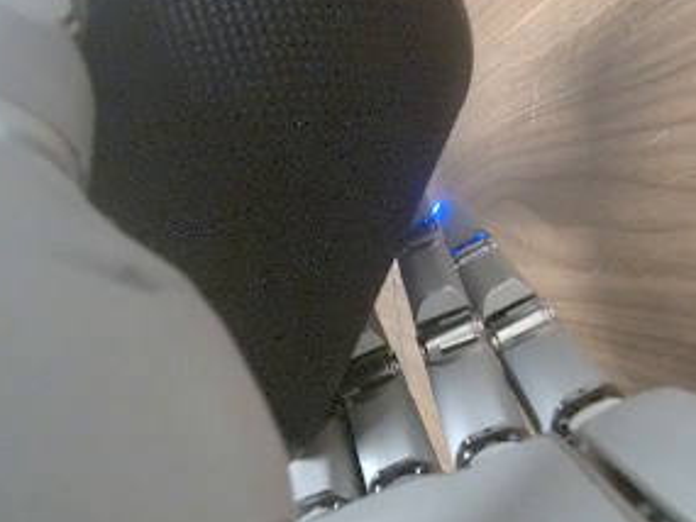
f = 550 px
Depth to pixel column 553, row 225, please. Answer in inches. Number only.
10
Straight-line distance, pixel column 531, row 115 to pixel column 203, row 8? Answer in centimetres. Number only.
20
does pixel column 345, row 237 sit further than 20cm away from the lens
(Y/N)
N
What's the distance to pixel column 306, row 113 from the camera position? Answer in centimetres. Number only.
9
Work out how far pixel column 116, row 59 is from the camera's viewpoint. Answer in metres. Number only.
0.09
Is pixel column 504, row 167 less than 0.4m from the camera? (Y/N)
Y
